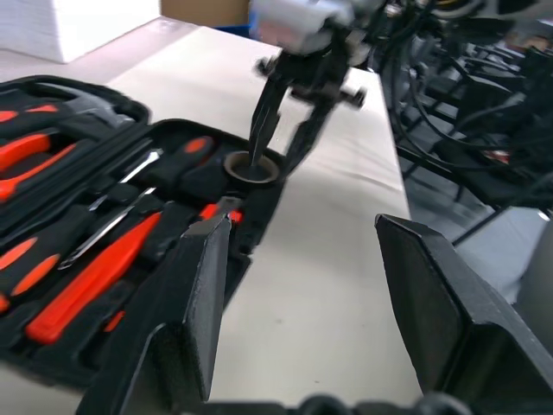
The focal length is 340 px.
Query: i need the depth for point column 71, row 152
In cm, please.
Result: About 25.2 centimetres.
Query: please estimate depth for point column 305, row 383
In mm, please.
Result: About 185 millimetres.
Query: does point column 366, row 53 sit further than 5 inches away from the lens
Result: Yes.
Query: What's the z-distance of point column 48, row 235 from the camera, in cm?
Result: About 19.9 centimetres.
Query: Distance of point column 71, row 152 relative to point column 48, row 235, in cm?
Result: About 8.1 centimetres.
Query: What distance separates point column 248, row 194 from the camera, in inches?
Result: About 10.8 inches.
